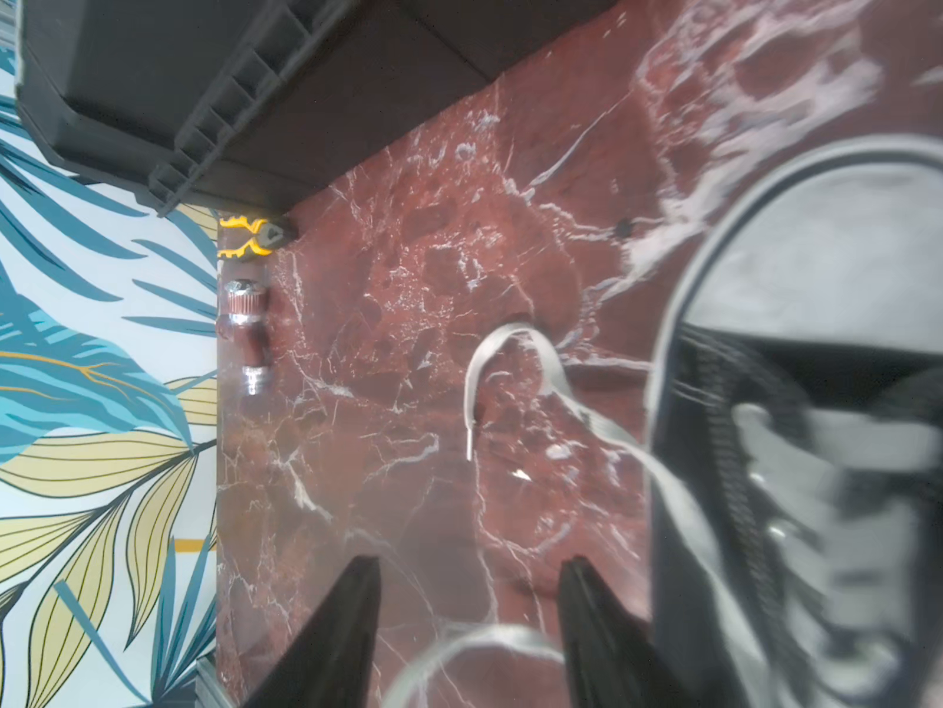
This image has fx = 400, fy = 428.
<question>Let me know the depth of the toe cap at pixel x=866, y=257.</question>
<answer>10.4 cm.</answer>
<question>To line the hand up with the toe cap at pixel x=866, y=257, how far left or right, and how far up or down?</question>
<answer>Right 10.4 cm and up 6.1 cm.</answer>
